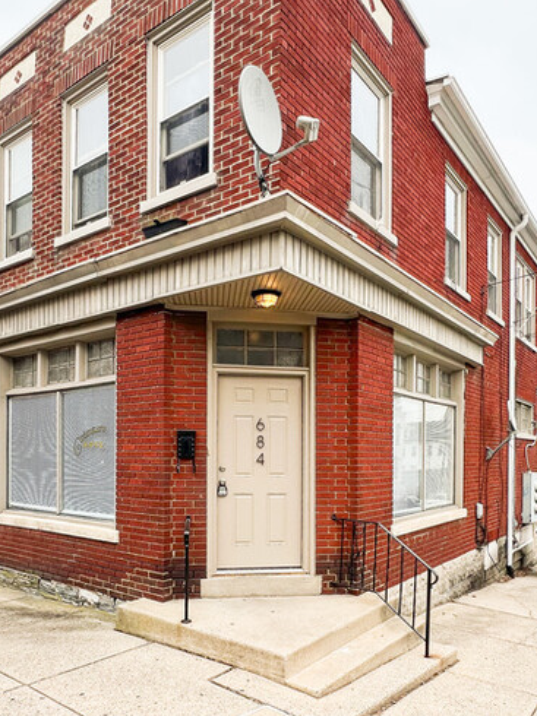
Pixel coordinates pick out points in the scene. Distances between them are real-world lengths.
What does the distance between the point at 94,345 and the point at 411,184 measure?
4.69 m

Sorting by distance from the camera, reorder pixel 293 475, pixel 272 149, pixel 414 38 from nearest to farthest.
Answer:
1. pixel 272 149
2. pixel 293 475
3. pixel 414 38

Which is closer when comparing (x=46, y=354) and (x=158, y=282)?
(x=158, y=282)

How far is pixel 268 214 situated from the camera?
5122mm

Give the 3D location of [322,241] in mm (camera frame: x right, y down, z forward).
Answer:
(513, -1024, 5396)

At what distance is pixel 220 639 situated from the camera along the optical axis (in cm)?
443

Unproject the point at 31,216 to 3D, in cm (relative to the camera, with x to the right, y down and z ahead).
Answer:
(-325, -185, 819)

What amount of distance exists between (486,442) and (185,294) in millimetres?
6548

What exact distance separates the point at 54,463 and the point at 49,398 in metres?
0.89

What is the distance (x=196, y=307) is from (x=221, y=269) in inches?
27.1

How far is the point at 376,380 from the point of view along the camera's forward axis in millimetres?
6438

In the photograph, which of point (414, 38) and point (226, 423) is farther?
point (414, 38)

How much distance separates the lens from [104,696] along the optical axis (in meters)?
3.77

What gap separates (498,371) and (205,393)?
6.95 meters

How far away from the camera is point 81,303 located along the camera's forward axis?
688 centimetres

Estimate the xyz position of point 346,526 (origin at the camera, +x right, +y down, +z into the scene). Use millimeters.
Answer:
(850, 1863, 5784)

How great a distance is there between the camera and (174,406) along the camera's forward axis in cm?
582

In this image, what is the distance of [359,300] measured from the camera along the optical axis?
6.02m

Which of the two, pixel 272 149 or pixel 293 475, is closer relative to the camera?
pixel 272 149

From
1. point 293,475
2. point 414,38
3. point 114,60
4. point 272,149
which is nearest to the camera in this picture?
point 272,149

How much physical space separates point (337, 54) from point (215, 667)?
6.26 metres

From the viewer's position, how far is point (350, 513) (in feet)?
19.0

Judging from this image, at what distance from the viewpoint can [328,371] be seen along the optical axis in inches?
243
